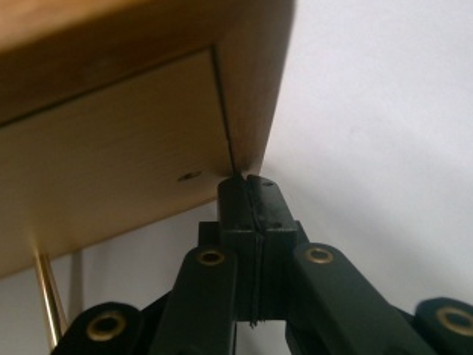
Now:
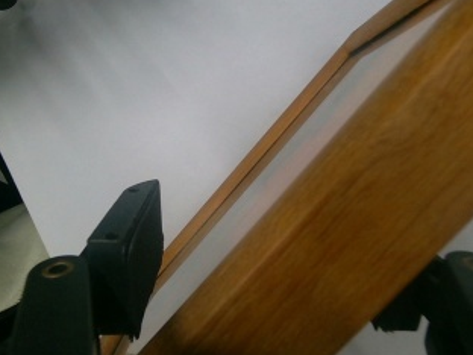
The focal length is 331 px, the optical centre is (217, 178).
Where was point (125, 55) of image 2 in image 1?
out of view
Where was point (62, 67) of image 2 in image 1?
out of view
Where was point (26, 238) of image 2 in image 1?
out of view
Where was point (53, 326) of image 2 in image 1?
on the gripper
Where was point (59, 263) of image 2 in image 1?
on the gripper
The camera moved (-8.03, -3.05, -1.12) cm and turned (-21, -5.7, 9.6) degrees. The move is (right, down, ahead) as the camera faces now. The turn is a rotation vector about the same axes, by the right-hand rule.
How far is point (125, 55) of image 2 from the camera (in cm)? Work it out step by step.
Match in image 1: out of view, so can't triangulate
Estimated depth ≈ 21.6 cm
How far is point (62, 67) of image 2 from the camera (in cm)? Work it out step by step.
Match in image 1: out of view, so can't triangulate
Estimated depth ≈ 23.4 cm
